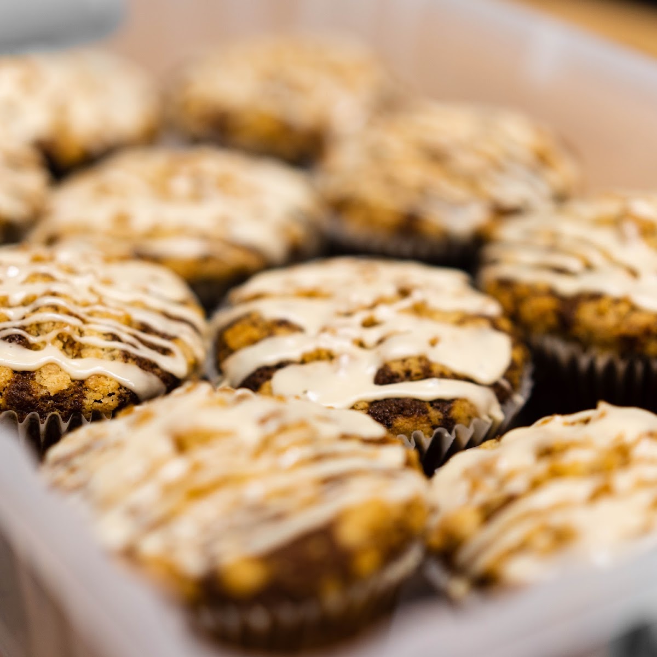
Query: Along the optical axis, what's the offset from the muffin at pixel (253, 509) to the spot at (294, 358)? Give it in mm. Number only.
Result: 82
Query: What distance is the white paper cupcake liner at pixel (311, 614) from the camera at? Give it in mm. Number only.
Result: 235
Query: Compute the norm of the vector from the muffin at pixel (253, 509) to the white paper cupcake liner at pixel (311, 614). Give it in mm. Number only.
Result: 22
Query: For my depth test, please say which of the spot at (591, 302) and the spot at (638, 466) is the farther object.
Result: spot at (591, 302)
